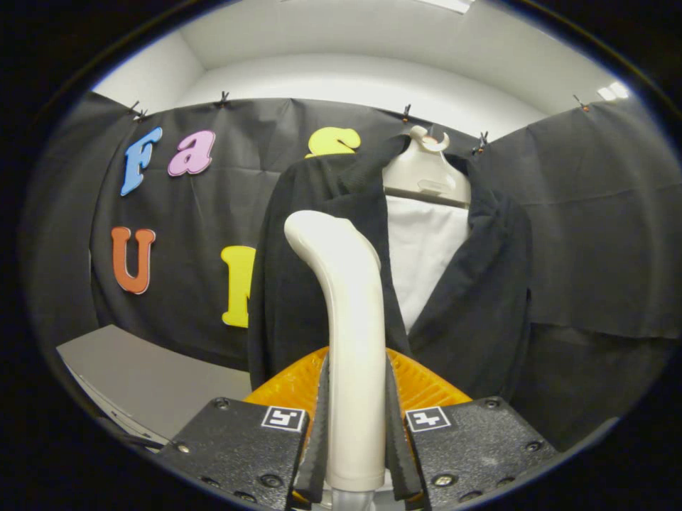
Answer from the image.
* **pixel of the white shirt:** <423, 255>
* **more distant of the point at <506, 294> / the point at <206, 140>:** The point at <206, 140>.
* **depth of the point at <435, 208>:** 27 centimetres.
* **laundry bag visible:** No.
